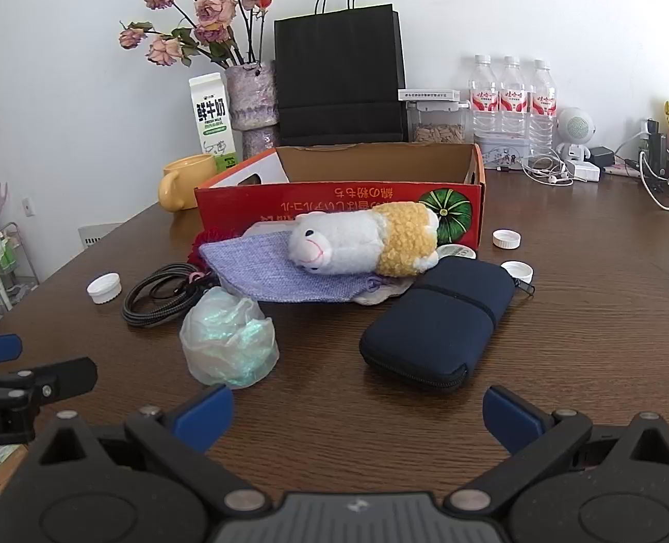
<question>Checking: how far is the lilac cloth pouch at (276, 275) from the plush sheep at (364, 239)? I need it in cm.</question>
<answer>Estimated: 7.3 cm.</answer>
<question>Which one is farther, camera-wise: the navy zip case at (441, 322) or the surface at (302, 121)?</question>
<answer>I'd go with the surface at (302, 121).</answer>
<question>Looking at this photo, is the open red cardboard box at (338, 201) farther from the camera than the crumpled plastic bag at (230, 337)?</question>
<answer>yep</answer>
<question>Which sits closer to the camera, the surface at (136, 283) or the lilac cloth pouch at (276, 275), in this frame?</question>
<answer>The lilac cloth pouch at (276, 275), by the look of it.</answer>
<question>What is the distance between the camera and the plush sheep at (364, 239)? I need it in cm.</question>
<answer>28.4 cm from the camera.</answer>
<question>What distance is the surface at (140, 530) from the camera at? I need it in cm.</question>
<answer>Its depth is about 4.2 cm.</answer>
